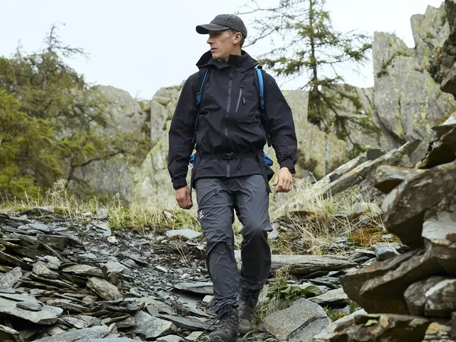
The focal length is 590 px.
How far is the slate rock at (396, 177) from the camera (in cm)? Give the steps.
Endpoints: (383, 193), (423, 169)
True size ~ 25.6 cm
Size in the image = sqrt((423 - 383)**2 + (193 - 169)**2) = 47 px
Distance = focal length * true size / size in the image = 590 * 25.6 / 47 = 321.4 cm
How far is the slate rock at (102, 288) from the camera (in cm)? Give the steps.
Endpoints: (87, 278), (120, 298)
True size ~ 40.2 cm
Size in the image = sqrt((120 - 87)**2 + (298 - 278)**2) = 39 px
Distance = focal length * true size / size in the image = 590 * 40.2 / 39 = 608.2 cm
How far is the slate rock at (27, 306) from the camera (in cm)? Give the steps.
Endpoints: (16, 303), (42, 307)
True size ~ 21.9 cm
Size in the image = sqrt((42 - 16)**2 + (307 - 303)**2) = 26 px
Distance = focal length * true size / size in the image = 590 * 21.9 / 26 = 497.0 cm
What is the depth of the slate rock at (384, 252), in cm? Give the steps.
Endpoints: (374, 253), (396, 247)
True size ~ 26.7 cm
Size in the image = sqrt((396 - 374)**2 + (253 - 247)**2) = 23 px
Distance = focal length * true size / size in the image = 590 * 26.7 / 23 = 684.9 cm
